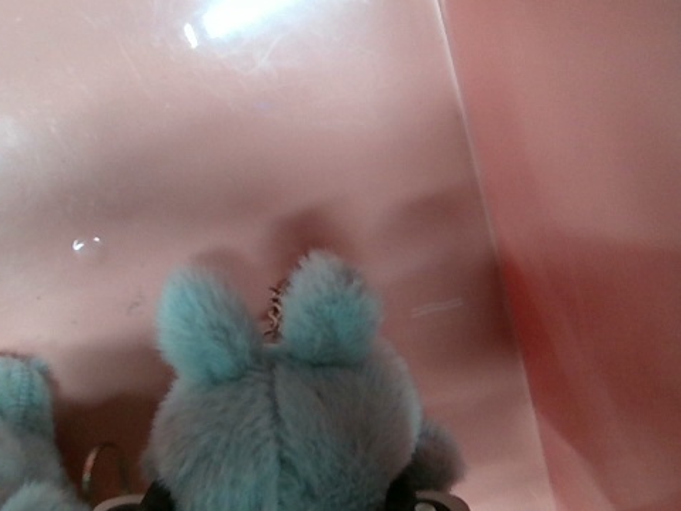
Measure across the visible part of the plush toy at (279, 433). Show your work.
Physical size ≈ 6.5 cm
Endpoints: (146, 451), (422, 415)
Size in pixels = √((422 − 146)² + (451 − 415)²) = 278 px
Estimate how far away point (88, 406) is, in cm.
17.1
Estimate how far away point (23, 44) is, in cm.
13.6
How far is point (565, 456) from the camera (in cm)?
16.5
